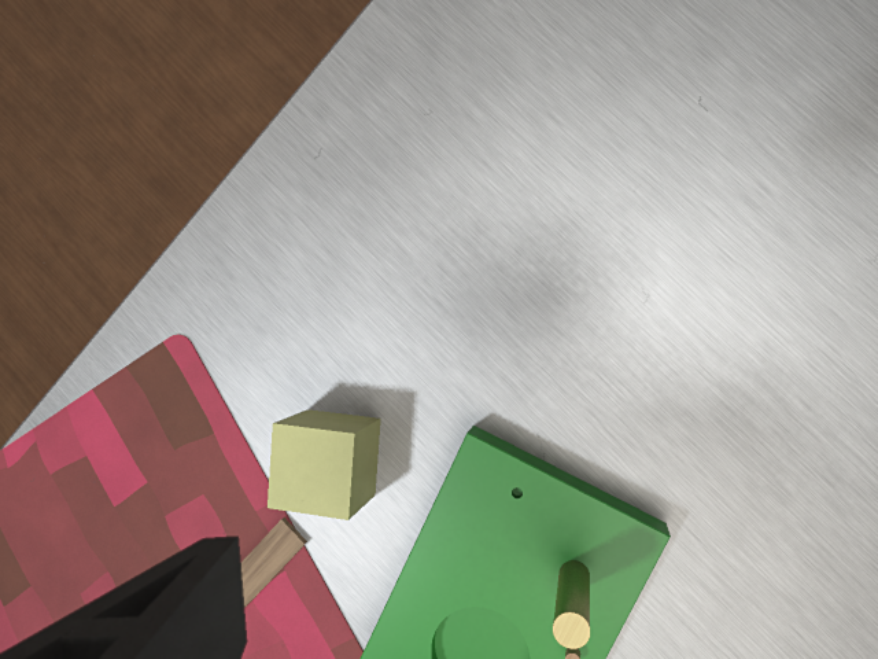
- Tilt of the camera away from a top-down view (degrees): 13
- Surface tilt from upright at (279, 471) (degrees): 90
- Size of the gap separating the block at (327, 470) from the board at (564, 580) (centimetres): 2.8
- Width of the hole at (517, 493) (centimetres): 0.5
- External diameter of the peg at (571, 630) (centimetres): 1.3
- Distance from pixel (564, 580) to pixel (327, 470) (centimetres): 10.8
